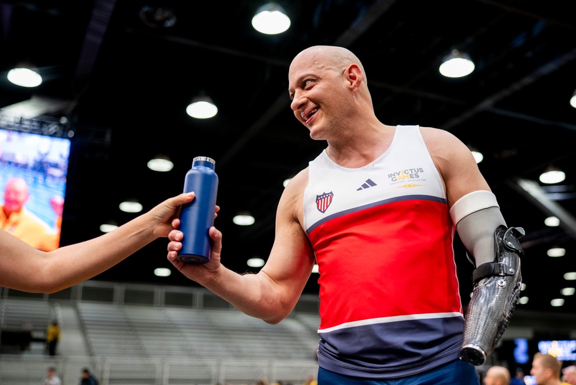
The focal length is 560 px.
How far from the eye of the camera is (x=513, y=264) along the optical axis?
4.77 ft

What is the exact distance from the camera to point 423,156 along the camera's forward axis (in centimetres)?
170

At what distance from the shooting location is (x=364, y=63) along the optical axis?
26.1 ft

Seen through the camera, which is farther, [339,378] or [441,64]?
[441,64]

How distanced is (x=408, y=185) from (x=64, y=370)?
18.2 metres

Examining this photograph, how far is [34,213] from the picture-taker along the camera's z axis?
6384 mm

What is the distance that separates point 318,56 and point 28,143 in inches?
239

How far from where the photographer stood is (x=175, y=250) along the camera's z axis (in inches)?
60.4

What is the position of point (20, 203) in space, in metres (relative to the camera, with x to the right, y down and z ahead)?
(-2.99, 0.12, 6.35)

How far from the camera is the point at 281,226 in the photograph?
6.54 ft

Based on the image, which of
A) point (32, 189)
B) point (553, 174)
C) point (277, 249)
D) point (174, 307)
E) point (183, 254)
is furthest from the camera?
point (174, 307)

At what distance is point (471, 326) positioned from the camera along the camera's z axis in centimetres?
140

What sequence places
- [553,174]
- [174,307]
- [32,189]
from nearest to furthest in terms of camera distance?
1. [32,189]
2. [553,174]
3. [174,307]

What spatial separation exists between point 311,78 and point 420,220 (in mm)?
614

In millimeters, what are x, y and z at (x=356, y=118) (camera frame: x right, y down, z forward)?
(231, -248, 1892)

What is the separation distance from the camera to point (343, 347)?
158 cm

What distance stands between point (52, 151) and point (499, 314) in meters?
6.77

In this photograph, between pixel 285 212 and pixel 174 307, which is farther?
pixel 174 307

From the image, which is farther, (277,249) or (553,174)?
(553,174)

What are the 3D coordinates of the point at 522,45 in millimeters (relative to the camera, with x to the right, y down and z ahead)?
(3124, -1959, 7433)

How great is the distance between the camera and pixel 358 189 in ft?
5.66

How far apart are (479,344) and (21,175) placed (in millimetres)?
6415

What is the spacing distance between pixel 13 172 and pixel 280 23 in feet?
11.6
